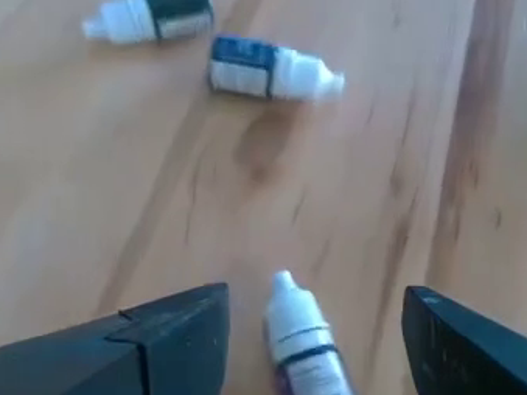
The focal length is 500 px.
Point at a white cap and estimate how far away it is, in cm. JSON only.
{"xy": [299, 328], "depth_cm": 13.5}
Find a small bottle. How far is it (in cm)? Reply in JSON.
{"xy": [316, 389], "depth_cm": 12.8}
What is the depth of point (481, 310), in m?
0.160
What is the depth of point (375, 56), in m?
0.206
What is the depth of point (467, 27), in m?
0.218
